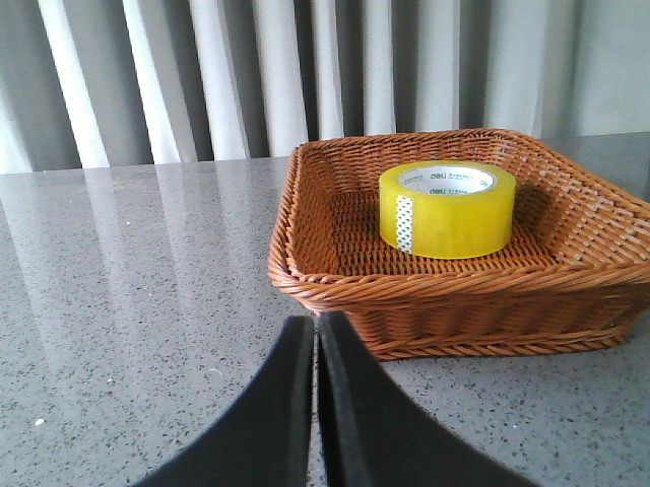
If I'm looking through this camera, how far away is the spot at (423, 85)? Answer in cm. I'd say 74.4 centimeters.
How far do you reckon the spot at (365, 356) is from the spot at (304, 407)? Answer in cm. It's about 1.5 centimeters.
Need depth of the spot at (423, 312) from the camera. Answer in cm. I'd estimate 28.5 centimeters.
